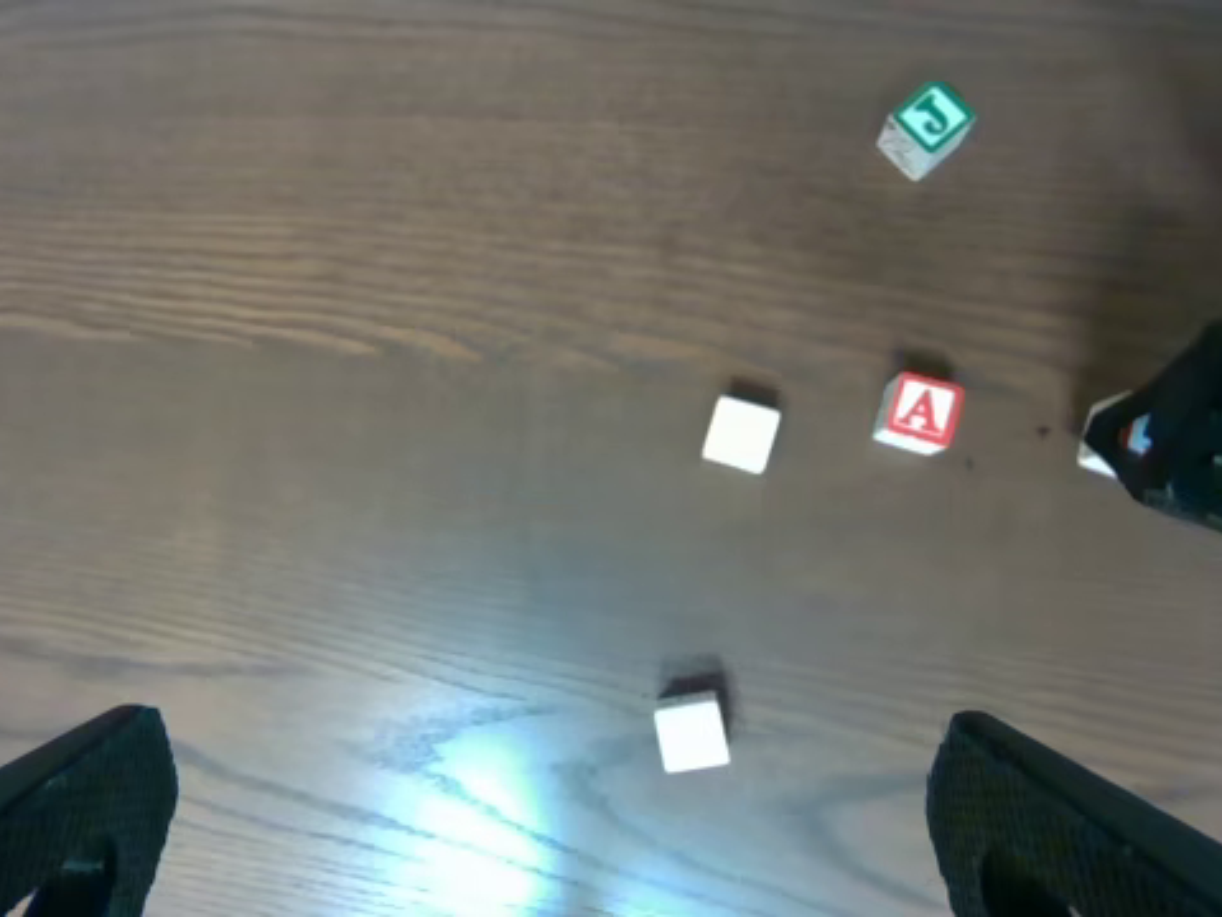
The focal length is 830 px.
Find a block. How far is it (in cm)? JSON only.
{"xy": [930, 123], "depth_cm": 40.3}
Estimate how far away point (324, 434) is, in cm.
47.3
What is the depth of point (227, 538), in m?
0.48
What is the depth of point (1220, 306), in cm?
40.0
